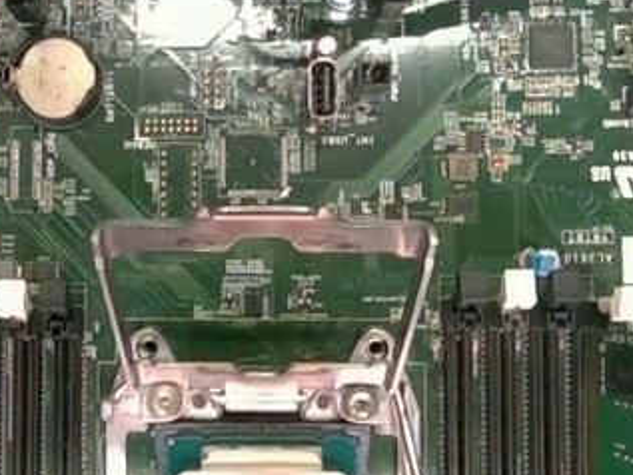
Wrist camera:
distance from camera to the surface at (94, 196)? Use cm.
19.2 cm
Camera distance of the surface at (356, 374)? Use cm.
19.1 cm
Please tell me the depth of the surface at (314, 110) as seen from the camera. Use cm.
18.8 cm
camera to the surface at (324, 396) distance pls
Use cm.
18.9 cm
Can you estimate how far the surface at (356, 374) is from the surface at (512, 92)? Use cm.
7.9 cm
